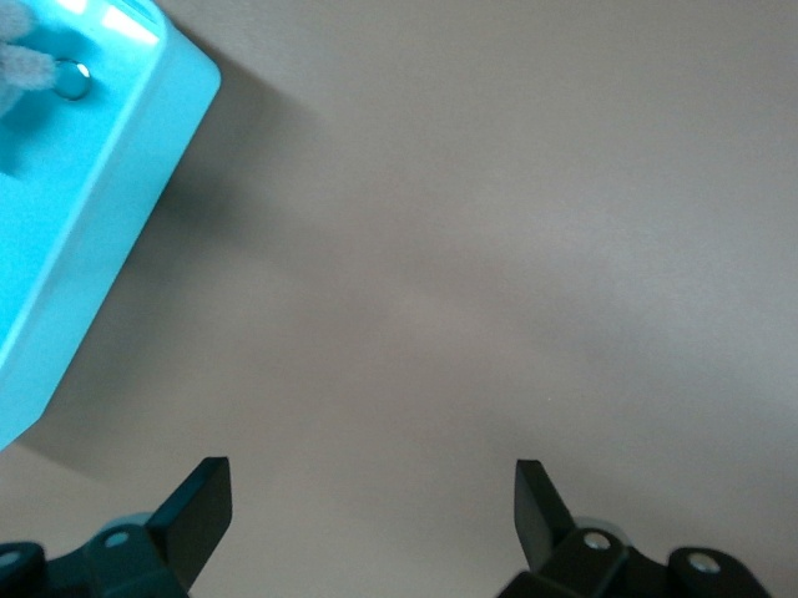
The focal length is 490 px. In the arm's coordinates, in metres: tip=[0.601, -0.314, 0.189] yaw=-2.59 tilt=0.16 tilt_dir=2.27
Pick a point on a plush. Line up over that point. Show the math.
Plush: pixel (26, 69)
Where the gripper would land: (381, 327)
Offset right in the image ≈ -0.193 m
Offset up in the image ≈ 0.168 m
Image right, in the arm's axes = (cos(yaw), sin(yaw)) = (cos(-2.59), sin(-2.59)) = (-0.852, -0.524)
Image up, in the arm's axes = (-sin(yaw), cos(yaw)) = (0.524, -0.852)
Move = offset right × image right + offset up × image up = -0.193 × (-0.852, -0.524) + 0.168 × (0.524, -0.852) = (0.252, -0.042) m
Goal = tip + move = (0.601, -0.314) + (0.252, -0.042) = (0.853, -0.356) m
Length of the move = √(0.252² + (-0.042)²) = 0.255 m
Lined up to begin with (within 0.02 m)? 0.255 ≥ 0.02, so no
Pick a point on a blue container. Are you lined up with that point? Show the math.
Blue container: pixel (65, 183)
Where the gripper would land: (381, 327)
Offset right in the image ≈ -0.207 m
Offset up in the image ≈ 0.106 m
Image right, in the arm's axes = (cos(yaw), sin(yaw)) = (cos(-2.59), sin(-2.59)) = (-0.852, -0.524)
Image up, in the arm's axes = (-sin(yaw), cos(yaw)) = (0.524, -0.852)
Move = offset right × image right + offset up × image up = -0.207 × (-0.852, -0.524) + 0.106 × (0.524, -0.852) = (0.232, 0.018) m
Goal = tip + move = (0.601, -0.314) + (0.232, 0.018) = (0.833, -0.296) m
Length of the move = √(0.232² + 0.018²) = 0.233 m
Lined up (within 0.02 m)? 0.233 ≥ 0.02, so no
